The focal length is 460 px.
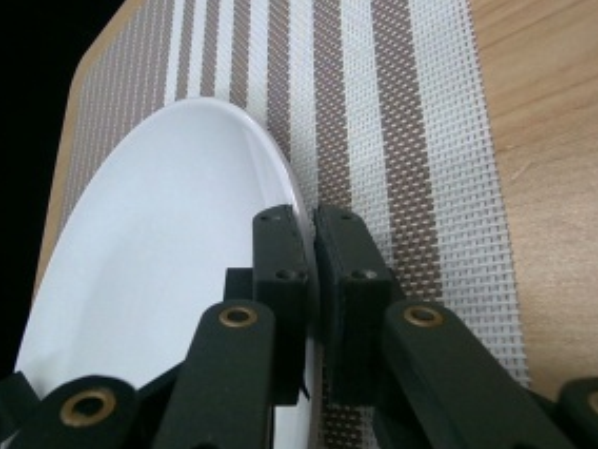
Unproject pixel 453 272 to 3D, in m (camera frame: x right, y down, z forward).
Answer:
(0.032, 0.010, 0.097)

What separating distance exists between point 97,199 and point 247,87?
3.91 inches

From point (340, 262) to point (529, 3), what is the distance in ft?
0.23

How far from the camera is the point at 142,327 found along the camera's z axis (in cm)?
18.2

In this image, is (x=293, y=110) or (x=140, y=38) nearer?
(x=293, y=110)

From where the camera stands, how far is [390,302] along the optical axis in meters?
0.07

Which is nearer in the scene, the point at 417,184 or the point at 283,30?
the point at 417,184

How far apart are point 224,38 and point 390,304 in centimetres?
15.6

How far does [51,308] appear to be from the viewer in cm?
22.8

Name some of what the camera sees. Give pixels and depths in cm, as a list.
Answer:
- plate (169, 249): 17.9 cm

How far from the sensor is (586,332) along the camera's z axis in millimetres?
78

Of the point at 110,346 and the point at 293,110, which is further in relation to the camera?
the point at 110,346

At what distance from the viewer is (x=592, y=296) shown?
0.08 meters

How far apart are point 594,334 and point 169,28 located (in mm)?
236

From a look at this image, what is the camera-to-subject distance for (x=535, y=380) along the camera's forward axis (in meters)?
0.08

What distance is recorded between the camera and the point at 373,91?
4.87 inches

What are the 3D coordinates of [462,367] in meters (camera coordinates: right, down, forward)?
(0.020, 0.018, 0.059)

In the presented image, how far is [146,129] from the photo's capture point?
19.1 centimetres
